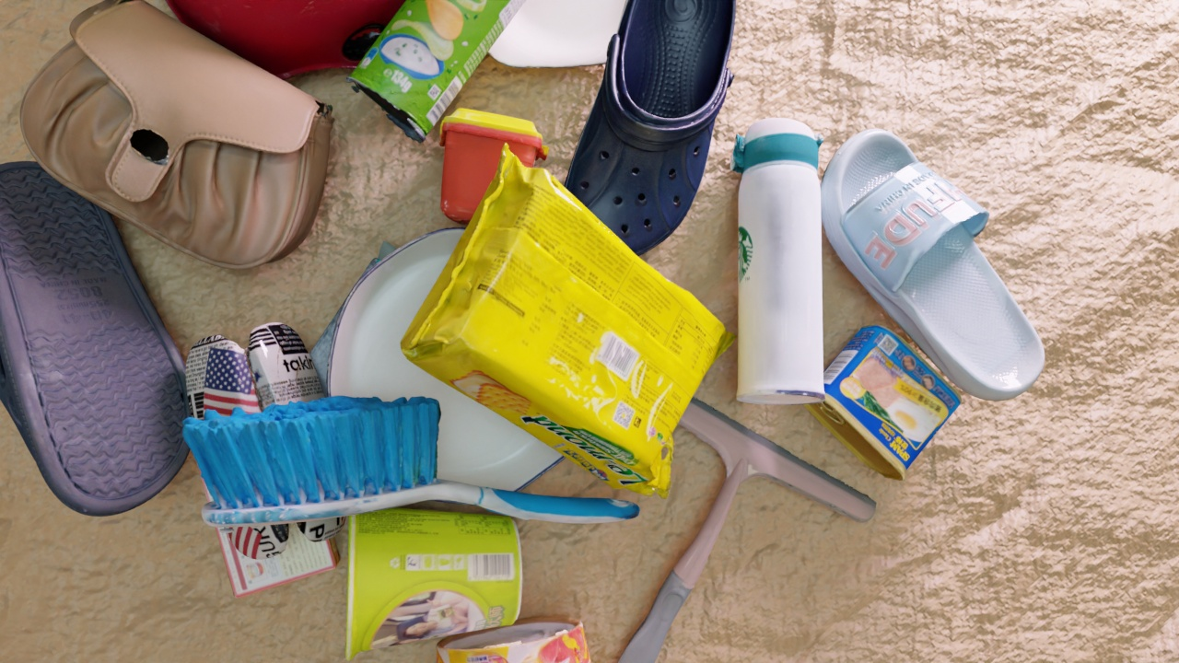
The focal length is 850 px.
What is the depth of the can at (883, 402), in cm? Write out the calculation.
Edge pixels: (833, 358), (931, 439)
Actual span parallel to the image plane ≈ 10.4 cm
Span in pixels = √((931 − 833)² + (439 − 358)²) = 127 px
Depth = focal length × actual span / span in pixels = 850 × 10.4 / 127 = 69.6 cm
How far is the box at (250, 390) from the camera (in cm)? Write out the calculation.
Edge pixels: (208, 336), (276, 554)
Actual span parallel to the image plane ≈ 16.4 cm
Span in pixels = √((276 − 208)² + (554 − 336)²) = 228 px
Depth = focal length × actual span / span in pixels = 850 × 16.4 / 228 = 61.1 cm
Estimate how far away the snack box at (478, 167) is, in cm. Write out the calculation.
Edge pixels: (467, 108), (467, 223)
Actual span parallel to the image plane ≈ 8.8 cm
Span in pixels = 223 − 108 = 115 px
Depth = focal length × actual span / span in pixels = 850 × 8.8 / 115 = 65.0 cm
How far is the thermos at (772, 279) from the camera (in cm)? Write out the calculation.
Edge pixels: (776, 117), (780, 405)
Actual span parallel to the image plane ≈ 22.8 cm
Span in pixels = √((780 − 776)² + (405 − 117)²) = 288 px
Depth = focal length × actual span / span in pixels = 850 × 22.8 / 288 = 67.3 cm
